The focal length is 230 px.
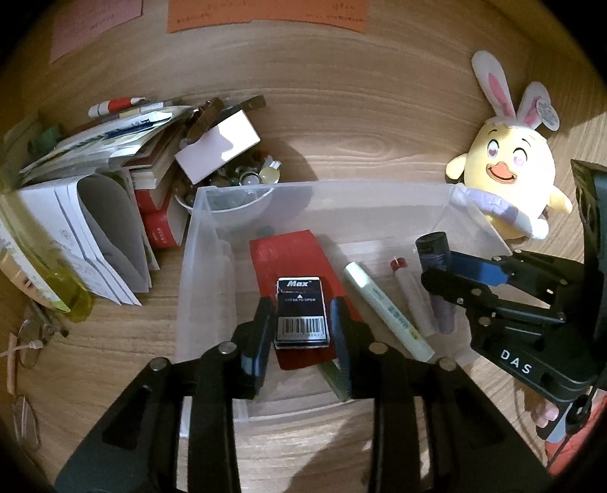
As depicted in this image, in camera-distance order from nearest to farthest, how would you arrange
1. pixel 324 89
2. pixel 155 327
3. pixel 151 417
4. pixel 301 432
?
pixel 151 417 → pixel 301 432 → pixel 155 327 → pixel 324 89

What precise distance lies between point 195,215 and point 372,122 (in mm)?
237

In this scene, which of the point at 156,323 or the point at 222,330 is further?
the point at 156,323

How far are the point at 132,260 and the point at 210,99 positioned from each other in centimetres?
18.1

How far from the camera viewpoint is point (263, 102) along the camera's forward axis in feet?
0.679

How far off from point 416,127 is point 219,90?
25.7 centimetres

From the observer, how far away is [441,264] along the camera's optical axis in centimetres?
14.8

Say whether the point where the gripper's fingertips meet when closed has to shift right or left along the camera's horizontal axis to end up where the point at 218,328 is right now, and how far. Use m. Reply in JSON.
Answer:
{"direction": "left", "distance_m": 0.054}

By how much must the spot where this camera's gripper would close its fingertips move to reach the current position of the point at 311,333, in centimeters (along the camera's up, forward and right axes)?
(-1.0, -1.7, 0.5)

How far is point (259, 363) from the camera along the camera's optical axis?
0.071 metres

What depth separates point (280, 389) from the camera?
0.468ft

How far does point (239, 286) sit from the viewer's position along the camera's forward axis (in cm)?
19.8

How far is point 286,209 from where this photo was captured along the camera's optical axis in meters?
0.194

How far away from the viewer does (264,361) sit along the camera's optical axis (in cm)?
7.5

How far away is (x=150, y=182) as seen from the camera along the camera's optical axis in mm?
152

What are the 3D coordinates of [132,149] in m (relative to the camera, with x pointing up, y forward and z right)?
(0.058, 0.105, -0.103)

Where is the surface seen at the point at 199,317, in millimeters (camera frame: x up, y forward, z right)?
(-39, 110, -54)

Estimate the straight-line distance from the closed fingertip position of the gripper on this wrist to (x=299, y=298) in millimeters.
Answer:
4

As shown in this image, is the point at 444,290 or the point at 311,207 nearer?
the point at 444,290

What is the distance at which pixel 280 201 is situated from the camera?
18.6cm

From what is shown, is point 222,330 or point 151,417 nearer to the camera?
point 151,417

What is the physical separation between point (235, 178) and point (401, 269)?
0.175m

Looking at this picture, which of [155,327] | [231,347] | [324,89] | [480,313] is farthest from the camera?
[324,89]

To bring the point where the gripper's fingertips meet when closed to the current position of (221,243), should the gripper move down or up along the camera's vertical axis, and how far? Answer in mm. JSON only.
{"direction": "up", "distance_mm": 36}

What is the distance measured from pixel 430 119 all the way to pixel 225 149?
27.5 centimetres

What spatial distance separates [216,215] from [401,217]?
181 millimetres

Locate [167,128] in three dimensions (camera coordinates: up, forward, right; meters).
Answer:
(0.099, 0.156, -0.114)
